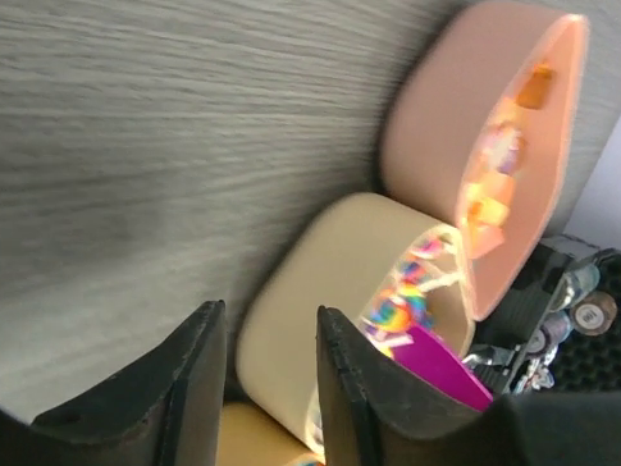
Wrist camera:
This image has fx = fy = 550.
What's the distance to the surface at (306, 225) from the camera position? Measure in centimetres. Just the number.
21.7
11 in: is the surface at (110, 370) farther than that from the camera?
no
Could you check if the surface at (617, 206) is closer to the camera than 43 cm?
no
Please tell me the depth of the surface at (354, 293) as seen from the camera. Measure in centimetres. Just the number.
19.4
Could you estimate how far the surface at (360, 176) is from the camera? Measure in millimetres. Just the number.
235
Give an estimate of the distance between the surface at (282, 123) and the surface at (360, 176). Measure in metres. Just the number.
0.065
